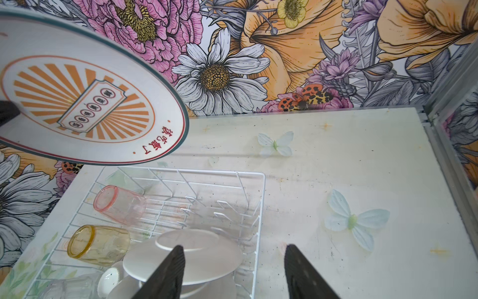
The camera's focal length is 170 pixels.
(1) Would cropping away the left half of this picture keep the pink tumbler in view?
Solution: no
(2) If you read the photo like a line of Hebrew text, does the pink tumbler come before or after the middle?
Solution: after
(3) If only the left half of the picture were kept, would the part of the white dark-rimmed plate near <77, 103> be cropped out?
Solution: no
